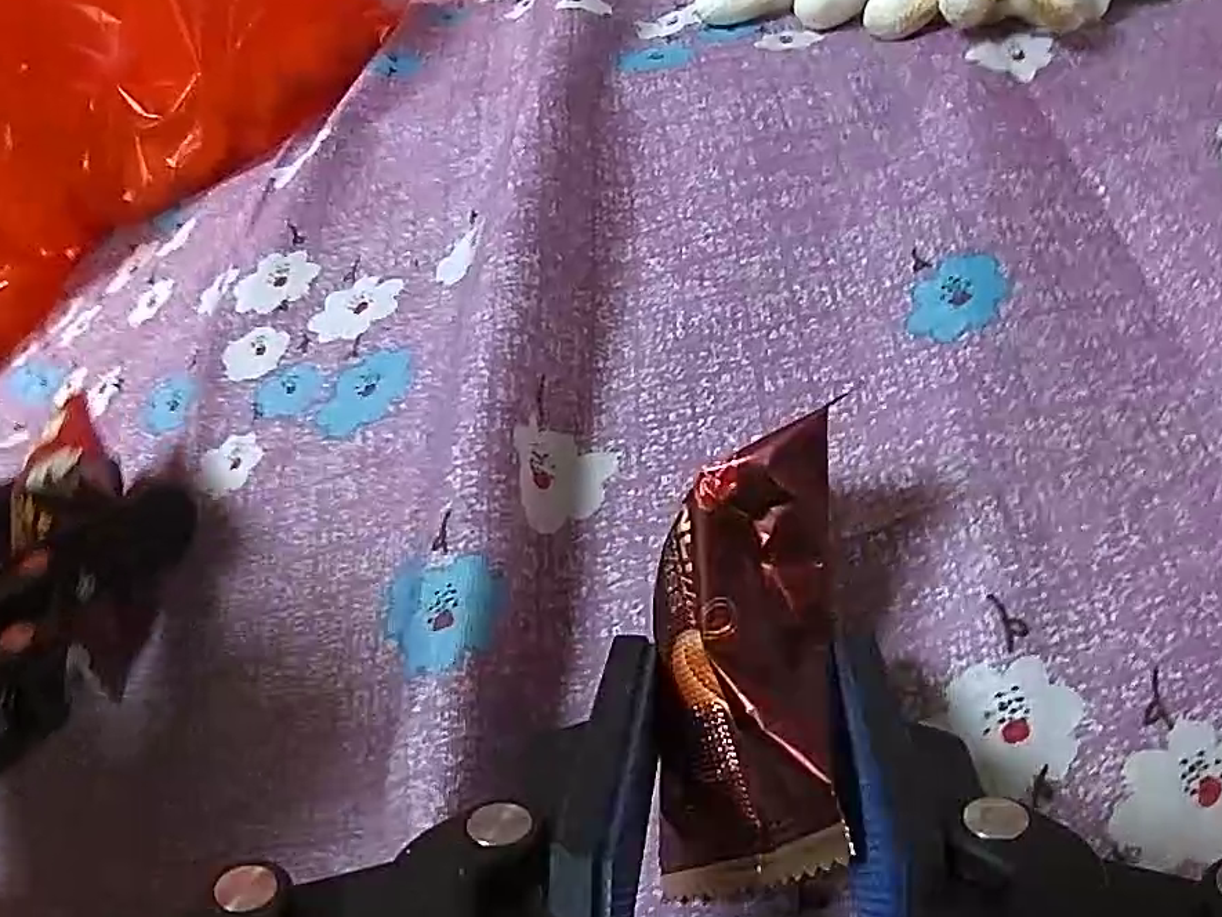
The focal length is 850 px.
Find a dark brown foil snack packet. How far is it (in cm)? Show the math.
Pixel: (742, 587)
Edges: (659, 659), (827, 650)
Span in the image = sqrt((827 - 659)**2 + (659 - 650)**2) = 168 px
True span ~ 2.3 cm
Distance from the camera = focal length * true span / span in the image = 850 * 2.3 / 168 = 11.6 cm
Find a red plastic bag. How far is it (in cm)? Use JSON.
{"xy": [105, 7], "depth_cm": 22.0}
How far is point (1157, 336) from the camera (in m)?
0.152
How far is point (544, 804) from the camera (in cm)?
8.3
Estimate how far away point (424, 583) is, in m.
0.130
